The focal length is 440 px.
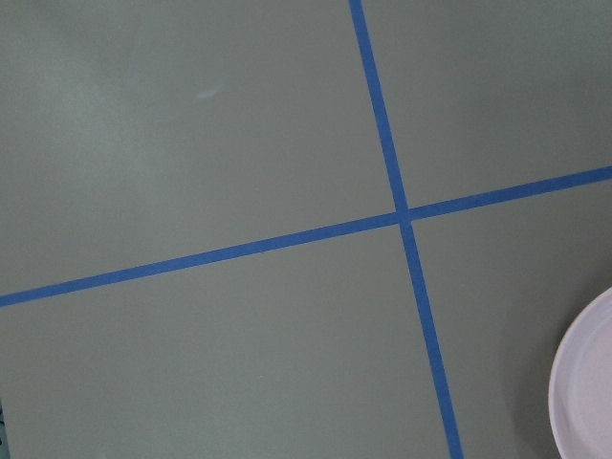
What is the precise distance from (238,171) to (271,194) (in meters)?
0.04

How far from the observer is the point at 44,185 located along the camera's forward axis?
1.378 ft

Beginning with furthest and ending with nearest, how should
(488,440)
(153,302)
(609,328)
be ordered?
(153,302)
(488,440)
(609,328)

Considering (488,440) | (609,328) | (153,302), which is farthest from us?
(153,302)

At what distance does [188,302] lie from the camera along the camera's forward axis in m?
0.40

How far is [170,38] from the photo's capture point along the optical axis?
404 mm

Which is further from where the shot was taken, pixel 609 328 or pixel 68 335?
pixel 68 335

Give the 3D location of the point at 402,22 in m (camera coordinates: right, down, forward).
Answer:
(0.081, -0.175, 0.372)

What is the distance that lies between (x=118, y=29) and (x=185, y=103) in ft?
0.33

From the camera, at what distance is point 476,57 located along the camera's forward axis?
362mm

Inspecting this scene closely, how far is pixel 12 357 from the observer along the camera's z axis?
0.42 metres

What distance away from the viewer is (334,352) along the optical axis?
377 mm

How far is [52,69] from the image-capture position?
0.42 meters

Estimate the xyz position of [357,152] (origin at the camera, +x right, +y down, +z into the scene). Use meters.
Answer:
(0.043, -0.067, 0.376)

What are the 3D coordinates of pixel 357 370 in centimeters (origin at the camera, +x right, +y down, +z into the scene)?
(4.3, 11.7, 37.4)

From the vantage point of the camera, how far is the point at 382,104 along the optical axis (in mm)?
374

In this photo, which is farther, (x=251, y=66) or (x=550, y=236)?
(x=251, y=66)

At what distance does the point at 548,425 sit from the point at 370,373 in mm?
144

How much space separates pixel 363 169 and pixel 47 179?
297 millimetres

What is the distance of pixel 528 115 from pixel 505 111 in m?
0.02

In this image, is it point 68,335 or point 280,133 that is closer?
point 280,133

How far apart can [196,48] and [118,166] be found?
5.10 inches

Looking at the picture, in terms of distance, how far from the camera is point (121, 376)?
1.331 feet
